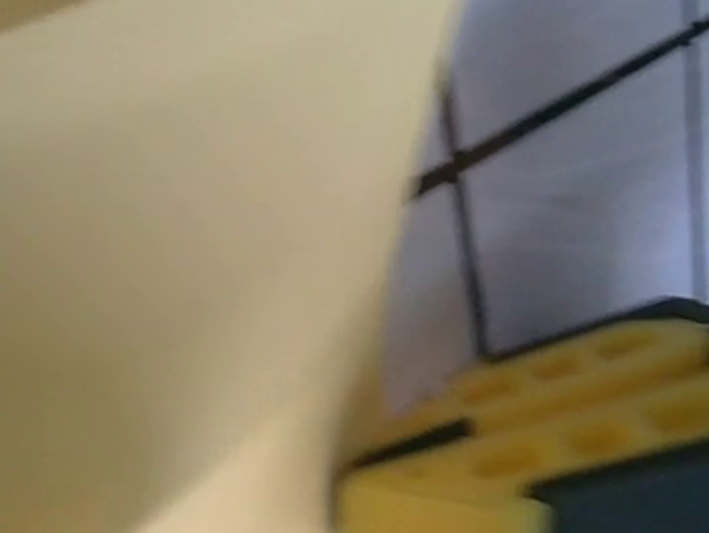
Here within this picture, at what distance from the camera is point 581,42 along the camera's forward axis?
18.0cm

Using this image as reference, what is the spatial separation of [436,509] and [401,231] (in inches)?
1.92

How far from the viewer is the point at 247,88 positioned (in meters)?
0.12

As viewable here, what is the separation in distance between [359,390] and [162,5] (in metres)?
0.07

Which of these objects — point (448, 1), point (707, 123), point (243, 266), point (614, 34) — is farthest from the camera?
point (707, 123)

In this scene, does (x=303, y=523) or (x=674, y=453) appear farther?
(x=303, y=523)

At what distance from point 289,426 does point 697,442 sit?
0.185ft

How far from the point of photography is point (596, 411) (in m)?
0.12

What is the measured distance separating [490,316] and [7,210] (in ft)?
0.34

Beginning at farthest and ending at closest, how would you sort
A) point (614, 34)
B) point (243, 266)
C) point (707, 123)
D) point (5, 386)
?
point (707, 123), point (614, 34), point (243, 266), point (5, 386)

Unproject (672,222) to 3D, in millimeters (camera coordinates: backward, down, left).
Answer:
(-225, -11, -81)

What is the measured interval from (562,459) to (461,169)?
0.06 metres

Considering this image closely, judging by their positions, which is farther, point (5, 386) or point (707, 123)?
point (707, 123)

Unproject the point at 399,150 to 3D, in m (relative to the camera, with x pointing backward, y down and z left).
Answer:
(-0.140, -0.019, -0.007)

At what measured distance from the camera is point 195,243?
11.0 cm

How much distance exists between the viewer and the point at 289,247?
0.405ft

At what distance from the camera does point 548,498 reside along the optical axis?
105mm

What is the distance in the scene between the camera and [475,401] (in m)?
0.15

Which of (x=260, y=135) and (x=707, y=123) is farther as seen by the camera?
(x=707, y=123)

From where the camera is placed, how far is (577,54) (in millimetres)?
179

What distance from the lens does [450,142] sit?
0.15 metres

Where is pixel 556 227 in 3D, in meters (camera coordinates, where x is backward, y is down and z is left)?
(-0.181, -0.008, -0.042)

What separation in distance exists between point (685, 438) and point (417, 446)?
4.3 centimetres
